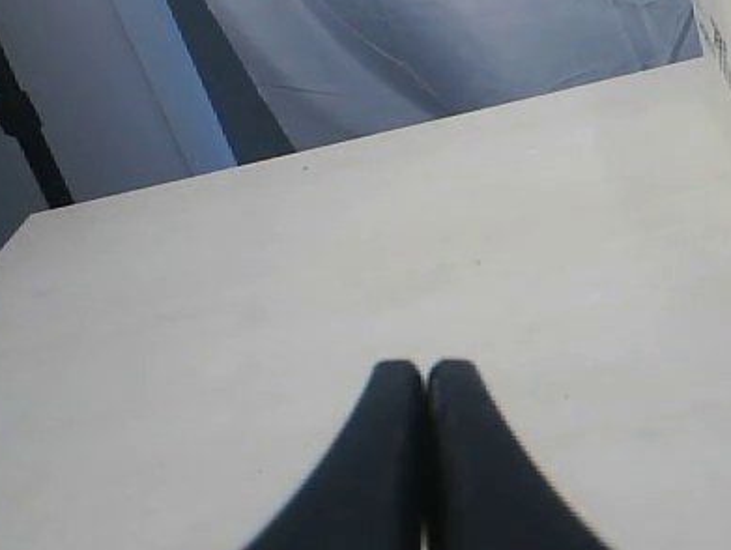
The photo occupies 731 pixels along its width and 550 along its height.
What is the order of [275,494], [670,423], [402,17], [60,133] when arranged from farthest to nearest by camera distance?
[60,133]
[402,17]
[275,494]
[670,423]

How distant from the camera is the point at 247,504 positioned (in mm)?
417

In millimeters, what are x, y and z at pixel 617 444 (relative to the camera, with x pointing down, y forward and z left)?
(68, 376, -102)

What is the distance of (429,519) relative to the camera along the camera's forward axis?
0.10m

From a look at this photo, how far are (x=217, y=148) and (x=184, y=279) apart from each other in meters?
0.60

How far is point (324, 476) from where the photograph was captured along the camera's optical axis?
0.09 meters

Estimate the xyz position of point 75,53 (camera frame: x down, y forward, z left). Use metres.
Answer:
(-0.266, 1.109, 0.347)

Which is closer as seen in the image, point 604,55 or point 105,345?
point 105,345

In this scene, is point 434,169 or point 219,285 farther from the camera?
point 434,169

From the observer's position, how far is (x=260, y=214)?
655 mm

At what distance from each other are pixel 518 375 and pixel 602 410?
0.05 m

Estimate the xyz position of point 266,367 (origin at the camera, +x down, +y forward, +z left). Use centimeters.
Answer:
(4.8, 49.7, 5.2)

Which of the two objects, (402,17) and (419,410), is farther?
(402,17)

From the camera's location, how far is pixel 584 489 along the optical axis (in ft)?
1.19

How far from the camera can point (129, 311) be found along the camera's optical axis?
593 millimetres

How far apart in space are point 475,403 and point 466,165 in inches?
20.76

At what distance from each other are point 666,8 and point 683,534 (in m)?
0.58

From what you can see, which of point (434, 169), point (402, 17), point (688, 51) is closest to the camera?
point (434, 169)

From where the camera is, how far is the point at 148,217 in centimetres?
70.7

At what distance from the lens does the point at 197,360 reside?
523 millimetres

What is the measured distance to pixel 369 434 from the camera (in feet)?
0.32

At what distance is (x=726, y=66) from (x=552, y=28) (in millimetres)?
377

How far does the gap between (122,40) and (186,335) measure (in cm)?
65.9
